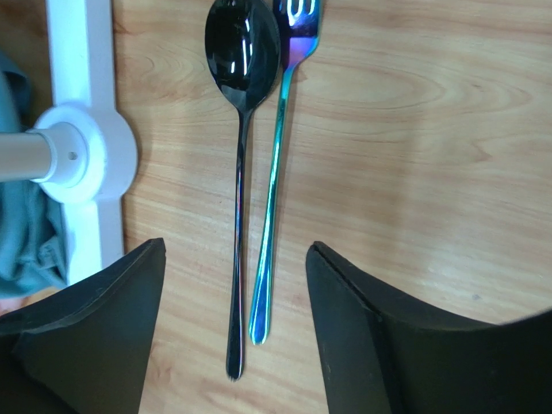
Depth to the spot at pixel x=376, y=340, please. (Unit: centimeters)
Approximately 8 centimeters.
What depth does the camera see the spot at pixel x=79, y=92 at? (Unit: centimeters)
Approximately 19 centimeters.
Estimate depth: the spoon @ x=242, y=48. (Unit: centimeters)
Approximately 17 centimeters.
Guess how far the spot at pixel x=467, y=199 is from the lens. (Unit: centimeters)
Approximately 18 centimeters.
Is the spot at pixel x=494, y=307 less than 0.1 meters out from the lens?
No.
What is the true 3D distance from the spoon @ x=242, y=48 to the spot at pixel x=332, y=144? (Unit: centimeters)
Approximately 6 centimeters.
